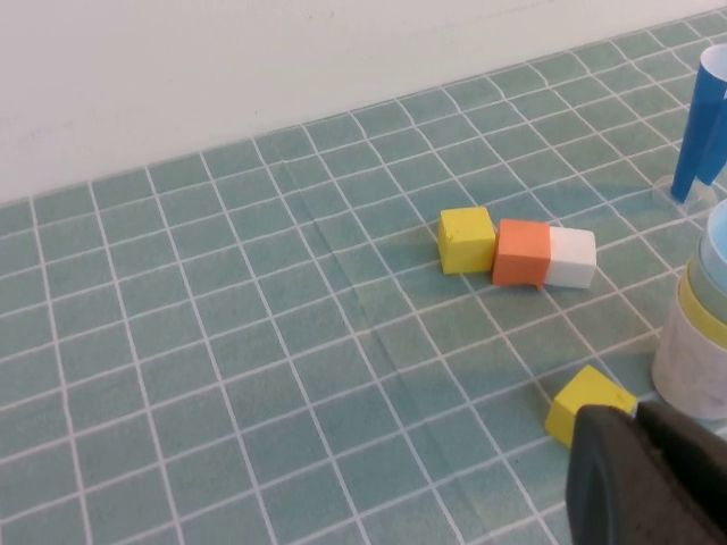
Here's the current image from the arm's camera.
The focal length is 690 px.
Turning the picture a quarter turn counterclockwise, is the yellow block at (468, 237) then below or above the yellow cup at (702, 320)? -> Below
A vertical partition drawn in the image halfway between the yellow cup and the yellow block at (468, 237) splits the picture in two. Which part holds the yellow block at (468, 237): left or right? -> Left
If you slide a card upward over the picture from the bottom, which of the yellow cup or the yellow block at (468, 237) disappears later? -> The yellow block
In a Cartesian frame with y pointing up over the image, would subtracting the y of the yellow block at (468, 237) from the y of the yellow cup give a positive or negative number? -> Negative
